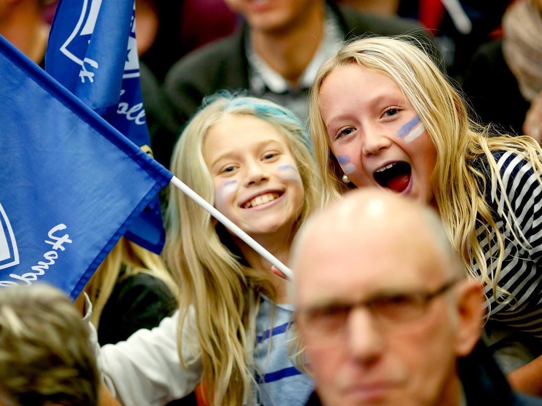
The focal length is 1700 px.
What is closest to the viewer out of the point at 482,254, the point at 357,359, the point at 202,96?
the point at 357,359

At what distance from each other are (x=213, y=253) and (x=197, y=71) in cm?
271

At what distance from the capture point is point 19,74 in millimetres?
5458

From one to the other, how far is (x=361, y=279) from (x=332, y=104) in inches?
97.1

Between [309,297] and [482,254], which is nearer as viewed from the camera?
[309,297]

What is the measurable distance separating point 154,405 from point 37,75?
1.47 m

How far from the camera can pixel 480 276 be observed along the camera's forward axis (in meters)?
5.54

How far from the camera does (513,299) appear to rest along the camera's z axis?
18.7 ft

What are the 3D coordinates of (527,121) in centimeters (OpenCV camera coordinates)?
(118, -38, 785)

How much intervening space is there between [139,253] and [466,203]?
2238mm

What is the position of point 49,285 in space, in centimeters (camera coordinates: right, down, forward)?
(-61, 23, 469)

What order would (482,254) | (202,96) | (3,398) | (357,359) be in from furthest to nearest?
(202,96) → (482,254) → (3,398) → (357,359)

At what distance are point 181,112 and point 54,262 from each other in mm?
3556

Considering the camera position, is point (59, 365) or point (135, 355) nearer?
point (59, 365)

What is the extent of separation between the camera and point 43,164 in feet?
17.8

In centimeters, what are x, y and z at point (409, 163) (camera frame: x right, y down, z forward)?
(46, -13, 563)

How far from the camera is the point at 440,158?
5.49 meters

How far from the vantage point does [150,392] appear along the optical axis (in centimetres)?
626

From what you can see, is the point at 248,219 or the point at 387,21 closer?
the point at 248,219

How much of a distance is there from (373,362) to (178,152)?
3.75 metres

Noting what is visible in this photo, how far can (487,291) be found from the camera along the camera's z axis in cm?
562

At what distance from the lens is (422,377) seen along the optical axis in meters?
3.37

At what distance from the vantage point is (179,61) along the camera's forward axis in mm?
10018
